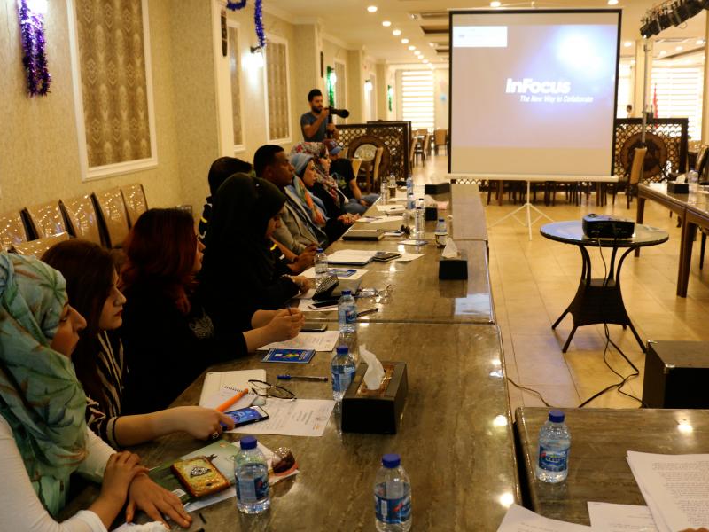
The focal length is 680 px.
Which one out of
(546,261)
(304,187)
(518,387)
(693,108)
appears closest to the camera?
(518,387)

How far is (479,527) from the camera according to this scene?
3.94 ft

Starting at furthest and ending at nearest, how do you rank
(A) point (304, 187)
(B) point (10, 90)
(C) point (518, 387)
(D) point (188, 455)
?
1. (A) point (304, 187)
2. (B) point (10, 90)
3. (C) point (518, 387)
4. (D) point (188, 455)

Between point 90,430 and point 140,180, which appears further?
point 140,180

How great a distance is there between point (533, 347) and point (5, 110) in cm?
365

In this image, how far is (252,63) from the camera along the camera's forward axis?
920 cm

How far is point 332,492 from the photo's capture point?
133cm

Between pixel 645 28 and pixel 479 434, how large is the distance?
27.9ft

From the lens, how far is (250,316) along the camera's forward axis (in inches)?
106

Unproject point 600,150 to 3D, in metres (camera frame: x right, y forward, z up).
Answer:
(2.37, 6.48, 1.11)

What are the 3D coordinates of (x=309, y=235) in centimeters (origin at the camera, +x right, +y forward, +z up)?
(-32, 487, 22)

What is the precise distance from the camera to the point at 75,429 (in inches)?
50.0

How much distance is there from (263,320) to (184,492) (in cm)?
122

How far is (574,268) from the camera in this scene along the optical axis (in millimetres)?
6186

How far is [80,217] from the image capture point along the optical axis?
16.0 feet

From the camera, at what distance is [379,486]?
3.97 feet

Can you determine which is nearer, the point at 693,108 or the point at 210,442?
the point at 210,442

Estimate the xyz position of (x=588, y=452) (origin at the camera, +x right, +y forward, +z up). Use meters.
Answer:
(0.51, 1.48, -0.41)

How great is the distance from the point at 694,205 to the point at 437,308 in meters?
3.39

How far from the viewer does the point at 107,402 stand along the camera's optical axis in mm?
1758

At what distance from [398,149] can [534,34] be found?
496 centimetres

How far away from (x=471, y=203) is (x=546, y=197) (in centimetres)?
489

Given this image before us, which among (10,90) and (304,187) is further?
(304,187)
